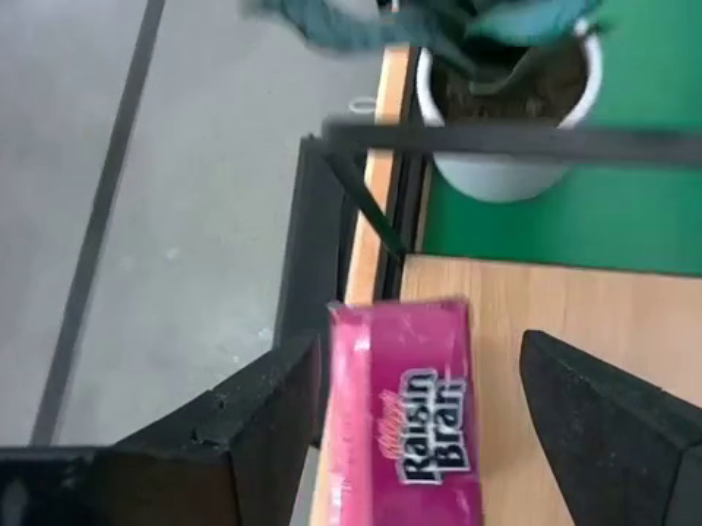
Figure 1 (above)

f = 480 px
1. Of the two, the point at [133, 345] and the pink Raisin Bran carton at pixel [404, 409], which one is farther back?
the point at [133, 345]
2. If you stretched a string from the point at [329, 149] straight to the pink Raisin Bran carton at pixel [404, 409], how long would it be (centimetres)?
7.8 cm
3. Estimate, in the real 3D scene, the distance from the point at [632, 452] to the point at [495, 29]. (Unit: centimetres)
15.0 cm
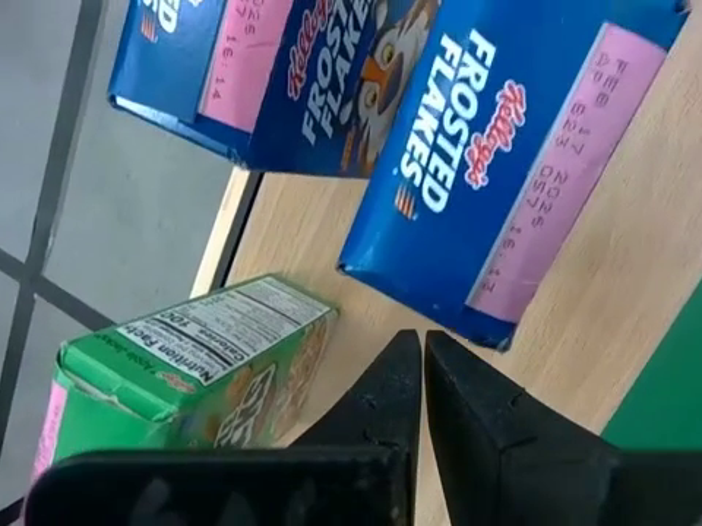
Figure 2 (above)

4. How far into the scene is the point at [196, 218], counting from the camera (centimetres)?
129.2 cm
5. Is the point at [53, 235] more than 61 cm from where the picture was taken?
yes
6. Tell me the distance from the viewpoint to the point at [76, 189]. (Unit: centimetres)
142.3 cm
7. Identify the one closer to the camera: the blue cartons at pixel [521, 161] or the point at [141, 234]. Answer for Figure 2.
the blue cartons at pixel [521, 161]
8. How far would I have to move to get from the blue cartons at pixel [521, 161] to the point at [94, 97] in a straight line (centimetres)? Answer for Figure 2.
153.5 cm
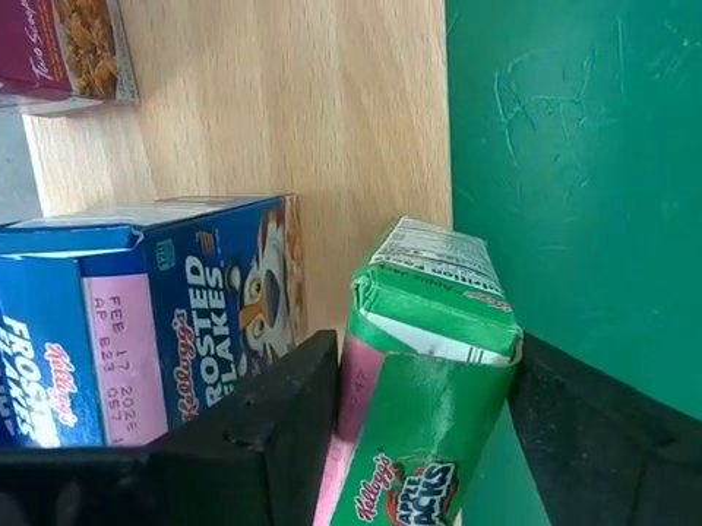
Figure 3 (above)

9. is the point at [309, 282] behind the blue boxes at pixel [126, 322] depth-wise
yes
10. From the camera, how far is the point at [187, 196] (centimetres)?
21.8 cm
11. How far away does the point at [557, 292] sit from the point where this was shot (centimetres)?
24.8 cm
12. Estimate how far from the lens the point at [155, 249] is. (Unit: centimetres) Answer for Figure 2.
135.4 cm
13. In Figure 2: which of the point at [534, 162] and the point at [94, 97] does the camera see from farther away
the point at [94, 97]
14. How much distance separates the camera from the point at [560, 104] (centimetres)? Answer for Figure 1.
24.1 cm
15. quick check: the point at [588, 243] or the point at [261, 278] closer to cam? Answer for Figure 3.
the point at [261, 278]
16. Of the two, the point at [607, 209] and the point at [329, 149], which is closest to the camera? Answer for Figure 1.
the point at [329, 149]
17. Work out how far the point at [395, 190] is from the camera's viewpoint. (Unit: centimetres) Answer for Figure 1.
30.6 cm
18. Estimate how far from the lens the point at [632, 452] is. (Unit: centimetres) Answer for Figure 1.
6.4 cm
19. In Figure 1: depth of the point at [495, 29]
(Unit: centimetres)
16.5 cm
